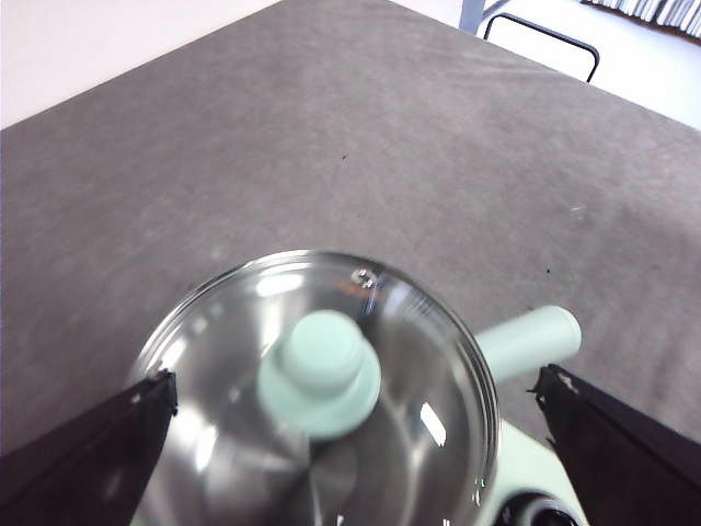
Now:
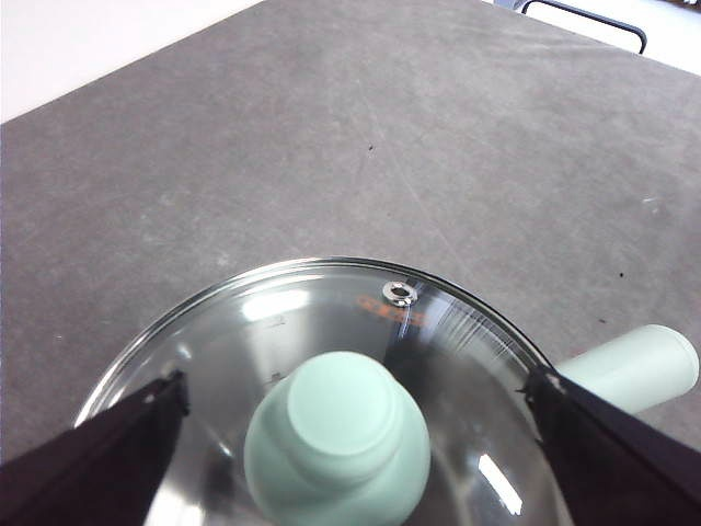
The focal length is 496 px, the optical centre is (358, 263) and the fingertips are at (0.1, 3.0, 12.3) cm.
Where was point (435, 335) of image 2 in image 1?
[389, 308]
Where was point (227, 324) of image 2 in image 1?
[236, 302]
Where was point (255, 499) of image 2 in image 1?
[266, 408]
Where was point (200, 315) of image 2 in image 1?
[216, 295]
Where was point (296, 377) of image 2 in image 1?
[296, 325]
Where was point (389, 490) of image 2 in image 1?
[353, 399]
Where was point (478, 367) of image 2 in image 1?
[421, 335]
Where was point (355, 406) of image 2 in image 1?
[334, 342]
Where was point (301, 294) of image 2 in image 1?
[292, 279]
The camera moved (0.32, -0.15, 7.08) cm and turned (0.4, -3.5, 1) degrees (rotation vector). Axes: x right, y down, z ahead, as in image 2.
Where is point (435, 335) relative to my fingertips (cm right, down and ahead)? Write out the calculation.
Same point in image 1: (389, 308)
Lens distortion: small
Without the rotation = (389, 308) rotated by (-0.4, 3.5, -1) degrees = (420, 311)
Parallax in y = 311 − 335 = -24 px
Pixels from centre = 311 − 263 = 48 px
Depth = (focal length × move down − pixels from centre × move ahead) ÷ parallax = (496 × (-0.15) − 48 × 7.08) ÷ (-24) = (-74.4 − 339.84) ÷ (-24) = -414.24 ÷ (-24) = 17.3 cm
Right of the camera = (x − centre x) × depth ÷ focal length = (435 − 358) × 17.3 ÷ 496 = 2.7 cm
Down from the camera = (y − centre y) × depth ÷ focal length = (335 − 263) × 17.3 ÷ 496 = 2.5 cm
Offset = (right, down, depth) − fingertips = (2.7, 2.5, 17.3) − (0.1, 3.0, 12.3) = (2.6, -0.5, 5.0) cm
Between the fingers? no
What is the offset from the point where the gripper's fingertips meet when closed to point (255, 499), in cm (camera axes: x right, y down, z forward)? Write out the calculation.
Same point in image 1: (266, 408)
Lens distortion: small
Without the rotation = (266, 408) rotated by (-0.4, 3.5, -1) degrees = (299, 412)
Parallax in y = 412 − 499 = -87 px
Pixels from centre = 412 − 263 = 149 px
Depth = (focal length × move down − pixels from centre × move ahead) ÷ parallax = (496 × (-0.15) − 149 × 7.08) ÷ (-87) = (-74.4 − 1054.92) ÷ (-87) = -1129.32 ÷ (-87) = 13.0 cm
Right of the camera = (x − centre x) × depth ÷ focal length = (255 − 358) × 13.0 ÷ 496 = -2.7 cm
Down from the camera = (y − centre y) × depth ÷ focal length = (499 − 263) × 13.0 ÷ 496 = 6.2 cm
Offset = (right, down, depth) − fingertips = (-2.7, 6.2, 13.0) − (0.1, 3.0, 12.3) = (-2.8, 3.2, 0.7) cm
Between the fingers? no
